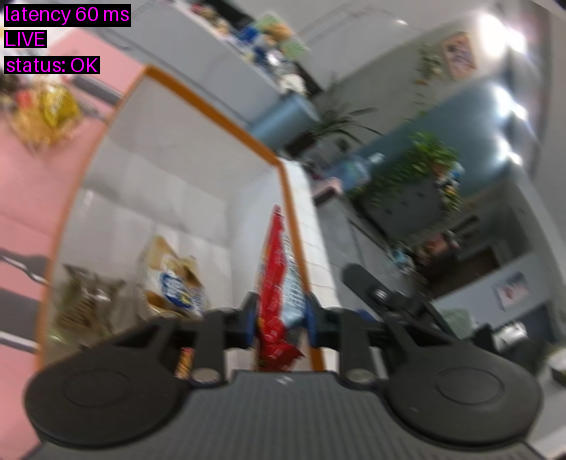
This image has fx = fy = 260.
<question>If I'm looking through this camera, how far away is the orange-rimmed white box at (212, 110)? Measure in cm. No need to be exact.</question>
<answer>25 cm</answer>
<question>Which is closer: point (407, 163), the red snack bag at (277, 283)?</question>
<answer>the red snack bag at (277, 283)</answer>
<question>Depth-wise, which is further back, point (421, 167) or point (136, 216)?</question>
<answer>point (421, 167)</answer>
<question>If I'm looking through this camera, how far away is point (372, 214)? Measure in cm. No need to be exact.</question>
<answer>277 cm</answer>
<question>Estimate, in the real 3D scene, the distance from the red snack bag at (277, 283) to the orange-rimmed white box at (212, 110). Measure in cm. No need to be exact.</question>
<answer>21 cm</answer>
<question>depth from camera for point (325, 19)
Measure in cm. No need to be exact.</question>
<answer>124 cm</answer>
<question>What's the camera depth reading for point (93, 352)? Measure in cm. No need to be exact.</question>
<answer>6 cm</answer>
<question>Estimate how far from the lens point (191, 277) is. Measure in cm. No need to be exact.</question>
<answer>23 cm</answer>
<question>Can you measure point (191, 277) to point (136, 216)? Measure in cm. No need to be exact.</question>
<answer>10 cm</answer>
